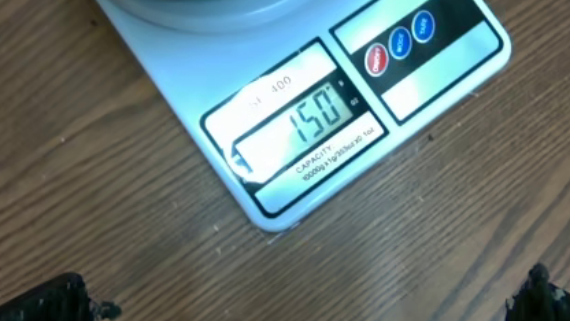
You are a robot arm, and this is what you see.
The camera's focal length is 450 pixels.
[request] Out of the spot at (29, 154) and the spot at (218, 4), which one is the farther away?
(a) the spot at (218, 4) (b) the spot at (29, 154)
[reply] (b)
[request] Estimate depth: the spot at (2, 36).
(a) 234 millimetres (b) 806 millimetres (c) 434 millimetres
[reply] (a)
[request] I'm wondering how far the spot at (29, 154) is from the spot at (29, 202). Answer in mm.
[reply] 23 millimetres
